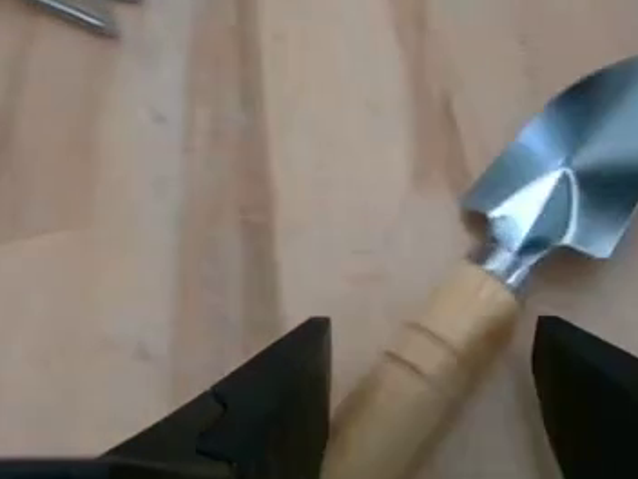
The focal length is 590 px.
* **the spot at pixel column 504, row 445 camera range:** 4.3 inches
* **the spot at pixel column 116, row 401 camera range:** 5.1 inches
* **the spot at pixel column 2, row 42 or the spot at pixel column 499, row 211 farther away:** the spot at pixel column 2, row 42
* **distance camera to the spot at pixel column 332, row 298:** 5.2 inches
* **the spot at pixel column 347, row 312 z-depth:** 5.1 inches
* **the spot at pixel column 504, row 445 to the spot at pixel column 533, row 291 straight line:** 1.3 inches
